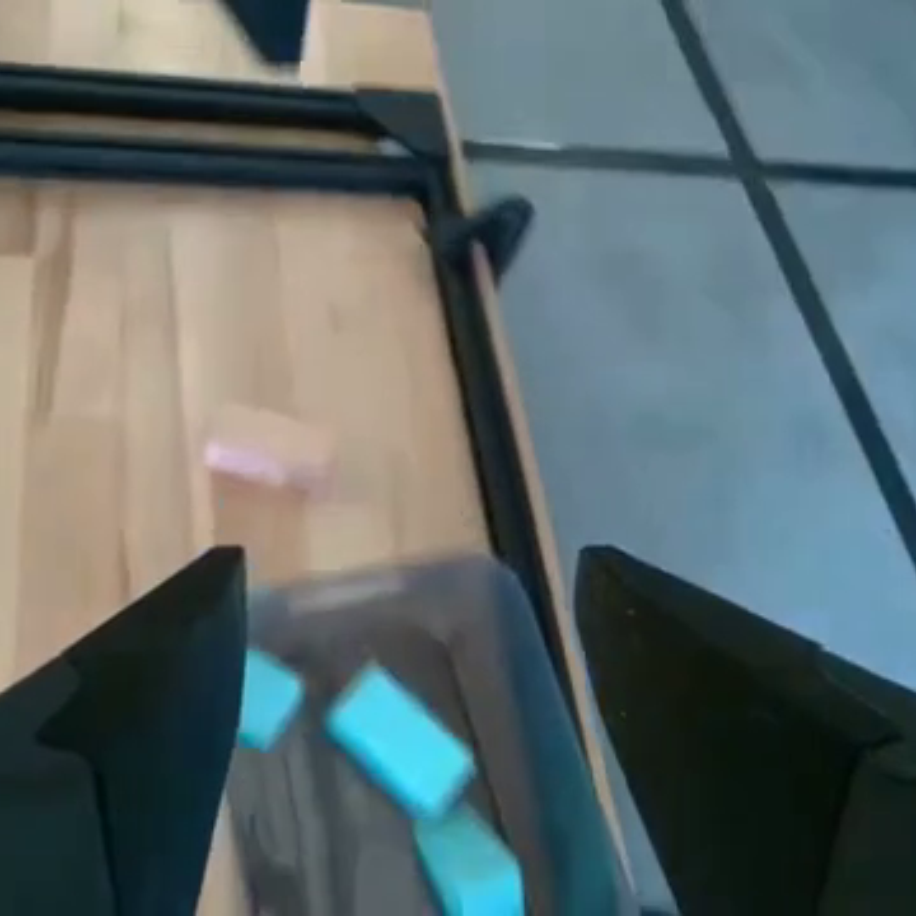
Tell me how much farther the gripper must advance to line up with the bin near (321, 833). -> ~192 mm.
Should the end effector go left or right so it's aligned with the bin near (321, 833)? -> Left.
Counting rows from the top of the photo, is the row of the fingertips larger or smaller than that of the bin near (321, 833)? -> Smaller.
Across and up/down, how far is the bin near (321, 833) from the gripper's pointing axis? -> Left by 18 mm, then down by 233 mm.
